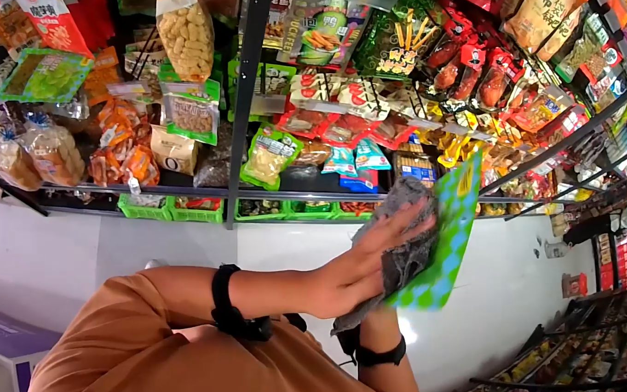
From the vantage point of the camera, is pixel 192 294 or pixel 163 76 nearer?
pixel 192 294

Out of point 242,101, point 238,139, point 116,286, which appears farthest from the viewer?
point 238,139

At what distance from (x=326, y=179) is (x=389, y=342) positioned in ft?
2.87

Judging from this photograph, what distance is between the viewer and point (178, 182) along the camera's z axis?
0.99 metres

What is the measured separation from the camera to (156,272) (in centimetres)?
30.1

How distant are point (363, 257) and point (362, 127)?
590 mm

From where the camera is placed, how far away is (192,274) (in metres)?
0.31

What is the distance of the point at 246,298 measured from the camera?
0.970 feet

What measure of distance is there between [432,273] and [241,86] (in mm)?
416

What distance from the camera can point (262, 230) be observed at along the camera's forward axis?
1.62 m

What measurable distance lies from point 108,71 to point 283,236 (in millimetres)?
1481

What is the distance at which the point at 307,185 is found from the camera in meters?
1.15

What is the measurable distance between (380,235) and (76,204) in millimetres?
1526

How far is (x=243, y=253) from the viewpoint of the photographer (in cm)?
148.5

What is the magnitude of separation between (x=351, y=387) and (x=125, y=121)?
1058mm

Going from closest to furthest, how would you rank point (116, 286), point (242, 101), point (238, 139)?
point (116, 286) → point (242, 101) → point (238, 139)

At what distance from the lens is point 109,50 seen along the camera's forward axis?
0.51 m

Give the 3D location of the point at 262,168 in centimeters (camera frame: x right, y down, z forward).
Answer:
(-18.5, -9.8, 101.1)

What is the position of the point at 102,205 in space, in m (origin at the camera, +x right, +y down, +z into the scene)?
(-1.075, 0.056, 1.157)

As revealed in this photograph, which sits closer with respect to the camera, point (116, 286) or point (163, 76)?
point (116, 286)

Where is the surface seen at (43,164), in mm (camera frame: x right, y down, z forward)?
(-918, -101, 636)

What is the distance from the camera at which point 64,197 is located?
3.510ft
